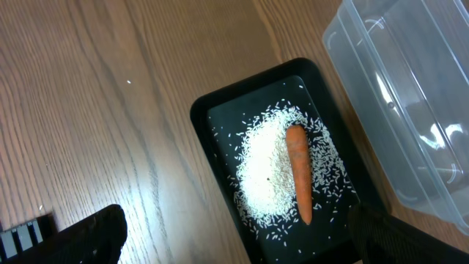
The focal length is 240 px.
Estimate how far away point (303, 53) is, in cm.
37.1
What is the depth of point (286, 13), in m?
0.38
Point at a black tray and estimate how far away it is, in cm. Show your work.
Position in the image: (237, 103)
Opposite edges: (226, 201), (355, 146)
Apparent size = sqrt((355 - 226)^2 + (201 - 146)^2) = 140 px
True size ≈ 20.1 cm
Depth = focal length * true size / apparent size = 240 * 20.1 / 140 = 34.5 cm
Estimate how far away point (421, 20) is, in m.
0.38
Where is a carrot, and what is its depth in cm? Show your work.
Position in the image: (297, 140)
Opposite edges: (294, 125), (310, 222)
Apparent size = sqrt((310 - 294)^2 + (222 - 125)^2) = 98 px
True size ≈ 13.7 cm
Depth = focal length * true size / apparent size = 240 * 13.7 / 98 = 33.6 cm
